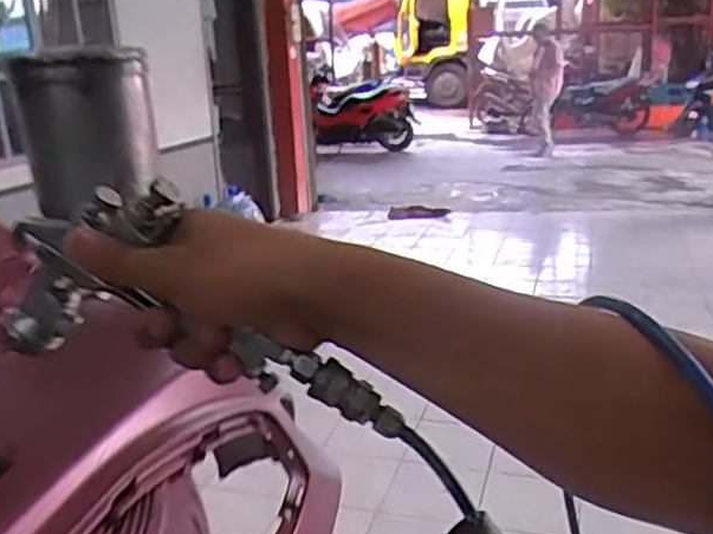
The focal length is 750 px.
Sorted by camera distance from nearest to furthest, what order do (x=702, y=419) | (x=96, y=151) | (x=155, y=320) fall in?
(x=702, y=419) < (x=155, y=320) < (x=96, y=151)

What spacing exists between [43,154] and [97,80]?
0.056m

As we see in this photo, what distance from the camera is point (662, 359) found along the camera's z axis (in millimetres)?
360

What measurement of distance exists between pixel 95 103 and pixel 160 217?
0.297ft

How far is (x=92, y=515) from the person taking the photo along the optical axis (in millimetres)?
594

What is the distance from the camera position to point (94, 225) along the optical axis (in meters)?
0.401

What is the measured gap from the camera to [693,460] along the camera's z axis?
0.352 meters

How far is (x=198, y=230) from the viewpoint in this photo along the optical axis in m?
0.386

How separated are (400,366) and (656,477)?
0.135m

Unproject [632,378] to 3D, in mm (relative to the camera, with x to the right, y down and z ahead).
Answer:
(134, 54, 361)

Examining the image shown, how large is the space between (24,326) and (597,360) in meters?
0.310

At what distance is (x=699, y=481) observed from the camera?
1.159 feet

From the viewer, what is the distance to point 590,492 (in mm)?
374

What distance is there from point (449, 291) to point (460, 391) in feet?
0.168

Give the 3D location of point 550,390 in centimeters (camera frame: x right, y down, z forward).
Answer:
(9.5, 6.1, 36.6)

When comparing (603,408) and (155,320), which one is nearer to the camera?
(603,408)

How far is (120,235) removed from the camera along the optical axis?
1.278 ft

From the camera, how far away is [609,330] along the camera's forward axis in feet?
1.224

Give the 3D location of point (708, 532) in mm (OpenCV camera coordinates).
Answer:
(172, 130, 363)

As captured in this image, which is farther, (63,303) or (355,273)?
(63,303)

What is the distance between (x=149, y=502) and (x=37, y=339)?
276 mm

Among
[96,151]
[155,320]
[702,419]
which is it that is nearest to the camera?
[702,419]

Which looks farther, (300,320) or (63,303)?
(63,303)
